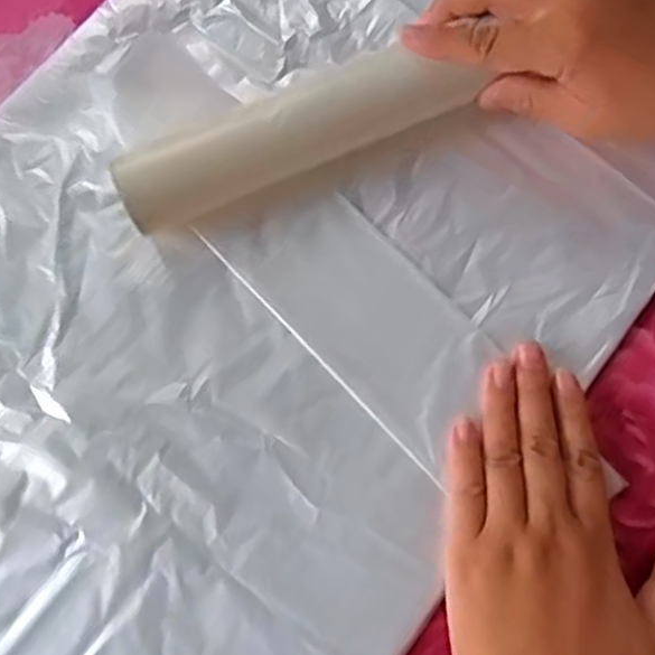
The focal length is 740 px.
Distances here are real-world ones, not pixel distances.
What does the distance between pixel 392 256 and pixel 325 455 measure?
9.5 centimetres

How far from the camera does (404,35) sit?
1.049 feet

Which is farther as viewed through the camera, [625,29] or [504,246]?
[504,246]

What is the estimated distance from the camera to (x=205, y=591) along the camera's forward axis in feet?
1.079

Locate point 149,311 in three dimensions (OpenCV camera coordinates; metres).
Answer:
(-0.081, -0.008, 0.348)

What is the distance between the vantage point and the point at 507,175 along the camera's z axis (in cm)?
35.1

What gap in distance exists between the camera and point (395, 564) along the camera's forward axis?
325 mm

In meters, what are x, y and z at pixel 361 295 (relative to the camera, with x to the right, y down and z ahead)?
(0.016, -0.016, 0.346)

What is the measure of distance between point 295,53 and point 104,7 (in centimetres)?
10.0

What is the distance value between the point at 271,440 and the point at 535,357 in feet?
0.403

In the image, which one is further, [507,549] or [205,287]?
[205,287]

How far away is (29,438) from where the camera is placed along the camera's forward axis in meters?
0.340

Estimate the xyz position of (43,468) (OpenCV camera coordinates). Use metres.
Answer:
(-0.121, 0.059, 0.337)

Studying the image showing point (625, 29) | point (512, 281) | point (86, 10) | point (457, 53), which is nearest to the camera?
point (625, 29)

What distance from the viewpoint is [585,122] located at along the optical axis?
0.317 metres

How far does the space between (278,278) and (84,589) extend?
154 millimetres

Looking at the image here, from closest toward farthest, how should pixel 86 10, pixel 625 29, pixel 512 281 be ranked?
1. pixel 625 29
2. pixel 512 281
3. pixel 86 10

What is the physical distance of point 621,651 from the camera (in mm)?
294

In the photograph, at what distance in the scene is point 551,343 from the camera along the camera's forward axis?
0.340 m

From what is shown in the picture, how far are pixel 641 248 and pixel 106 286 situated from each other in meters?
0.251

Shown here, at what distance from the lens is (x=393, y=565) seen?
32.5 centimetres

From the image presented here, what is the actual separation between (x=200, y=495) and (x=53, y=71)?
0.714 ft

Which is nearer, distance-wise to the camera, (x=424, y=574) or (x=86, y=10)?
(x=424, y=574)
